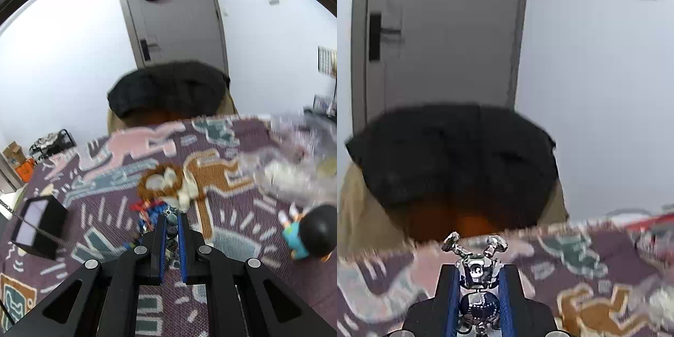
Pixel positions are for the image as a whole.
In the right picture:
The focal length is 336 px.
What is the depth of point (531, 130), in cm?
80.3
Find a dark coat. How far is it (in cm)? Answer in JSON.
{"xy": [457, 163], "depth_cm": 73.3}
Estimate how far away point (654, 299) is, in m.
0.450
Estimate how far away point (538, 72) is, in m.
1.590
